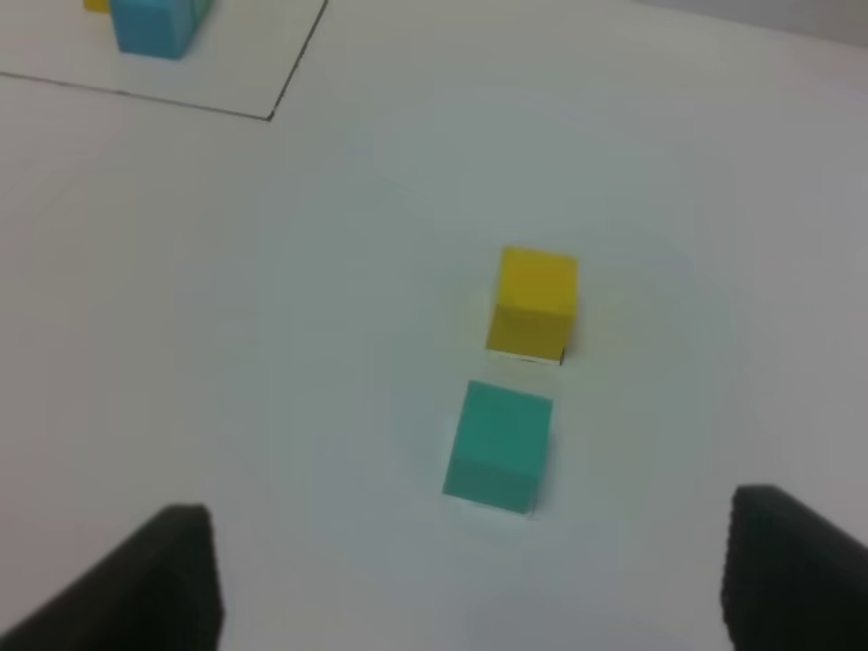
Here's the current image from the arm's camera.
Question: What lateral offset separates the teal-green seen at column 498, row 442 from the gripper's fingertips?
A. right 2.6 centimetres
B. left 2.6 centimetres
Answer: A.

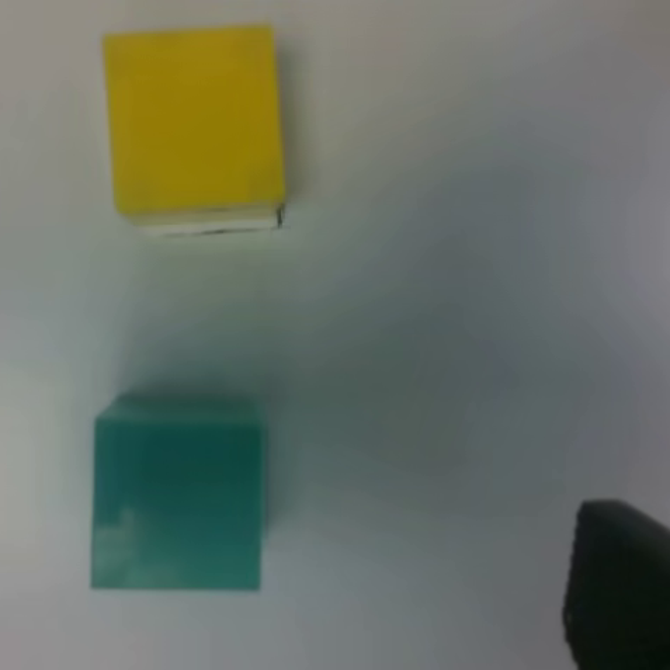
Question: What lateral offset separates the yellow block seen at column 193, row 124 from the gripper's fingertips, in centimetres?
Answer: Left 1.0 centimetres.

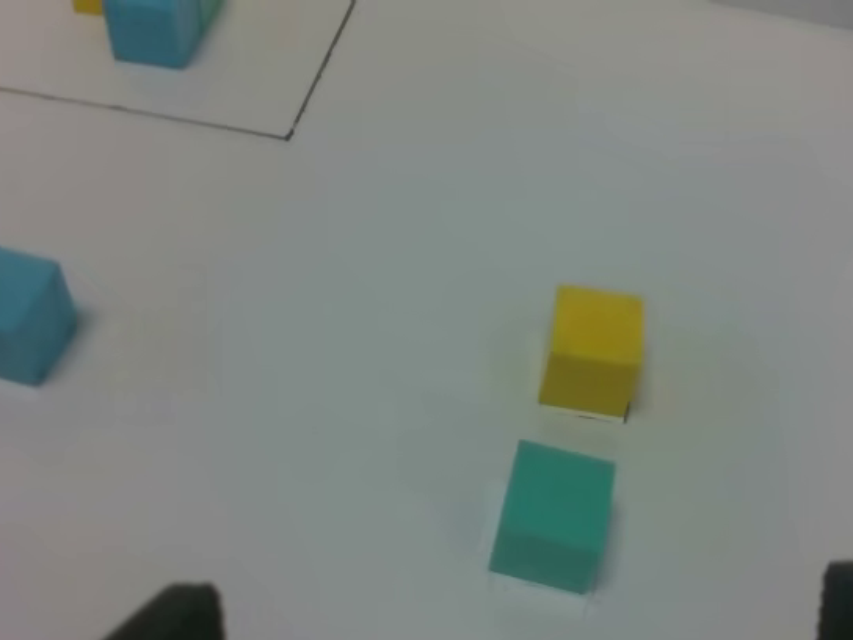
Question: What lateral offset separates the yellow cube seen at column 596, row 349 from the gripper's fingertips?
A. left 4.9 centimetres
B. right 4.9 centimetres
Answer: B.

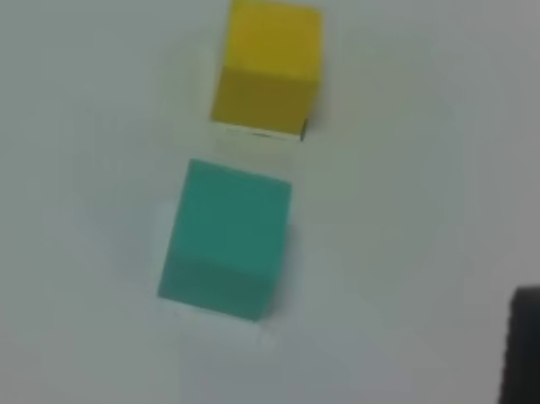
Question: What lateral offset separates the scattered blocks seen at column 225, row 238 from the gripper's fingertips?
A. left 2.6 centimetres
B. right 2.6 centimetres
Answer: B.

